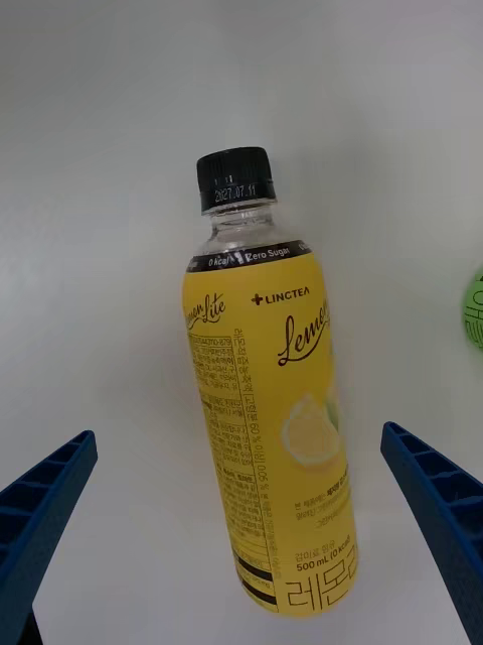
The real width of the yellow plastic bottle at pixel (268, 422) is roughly 2.3 in.
